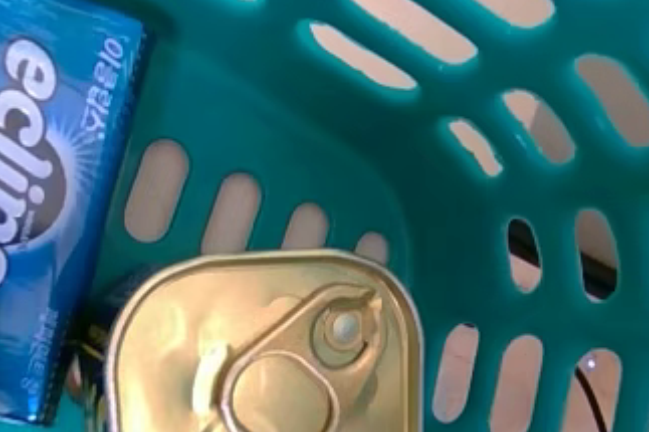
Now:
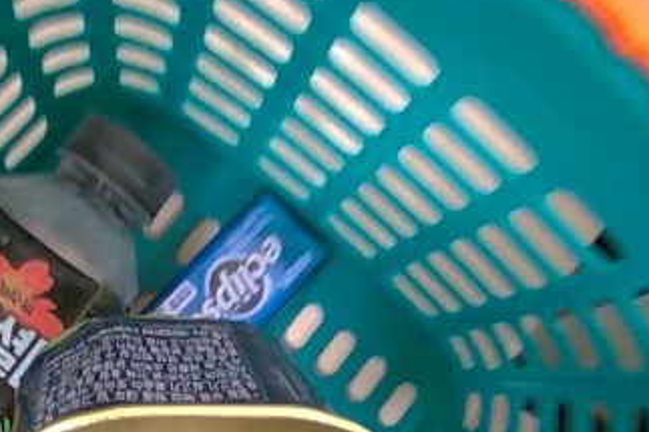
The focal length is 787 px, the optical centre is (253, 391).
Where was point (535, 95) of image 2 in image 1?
out of view
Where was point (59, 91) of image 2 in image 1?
out of view
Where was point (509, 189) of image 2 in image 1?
out of view
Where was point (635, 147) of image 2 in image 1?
out of view
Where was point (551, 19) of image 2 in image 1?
out of view
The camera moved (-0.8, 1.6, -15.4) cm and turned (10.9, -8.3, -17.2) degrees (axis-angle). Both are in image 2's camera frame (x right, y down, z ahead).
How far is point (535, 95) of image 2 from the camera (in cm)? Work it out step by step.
In image 1: out of view, so can't triangulate
Depth by eye: about 16.9 cm
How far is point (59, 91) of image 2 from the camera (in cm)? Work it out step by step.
In image 1: out of view, so can't triangulate
Depth by eye: about 26.8 cm
